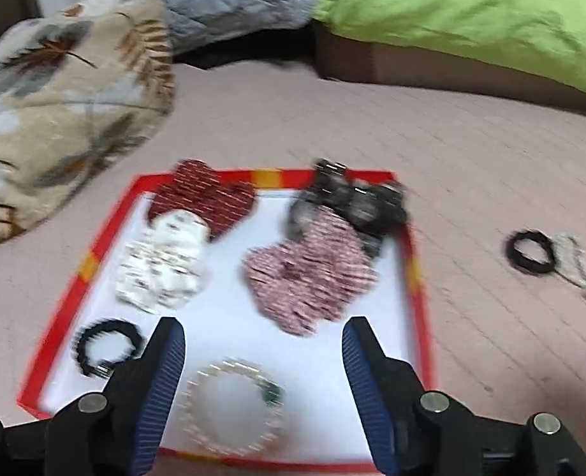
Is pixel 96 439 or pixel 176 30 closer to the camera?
pixel 96 439

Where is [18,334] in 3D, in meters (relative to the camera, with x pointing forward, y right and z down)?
(0.274, -0.238, 0.087)

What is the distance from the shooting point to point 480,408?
0.715 ft

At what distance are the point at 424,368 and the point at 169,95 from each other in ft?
1.67

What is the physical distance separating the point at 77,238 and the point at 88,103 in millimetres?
168

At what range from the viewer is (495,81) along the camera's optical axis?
0.54 m

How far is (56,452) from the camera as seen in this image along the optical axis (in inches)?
2.25

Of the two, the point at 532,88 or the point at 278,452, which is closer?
the point at 278,452

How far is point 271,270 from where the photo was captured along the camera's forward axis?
273 millimetres

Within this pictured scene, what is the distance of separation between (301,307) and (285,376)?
4.7 centimetres

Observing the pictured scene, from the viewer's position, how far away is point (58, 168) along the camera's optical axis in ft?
1.28

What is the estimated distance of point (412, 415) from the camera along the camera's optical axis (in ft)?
0.25

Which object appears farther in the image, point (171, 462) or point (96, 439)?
point (171, 462)

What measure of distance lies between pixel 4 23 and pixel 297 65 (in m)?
0.87

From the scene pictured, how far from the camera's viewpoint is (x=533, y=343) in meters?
0.25

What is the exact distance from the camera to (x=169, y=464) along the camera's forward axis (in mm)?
203

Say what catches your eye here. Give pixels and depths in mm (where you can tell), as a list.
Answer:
- black ring (530, 251)
- pearl bracelet (234, 406)
- black hair tie (108, 346)
- leaf-print blanket roll (58, 99): 382 mm
- red-rimmed white tray (422, 310): 249 mm

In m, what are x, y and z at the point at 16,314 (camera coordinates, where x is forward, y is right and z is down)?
(0.291, -0.252, 0.073)
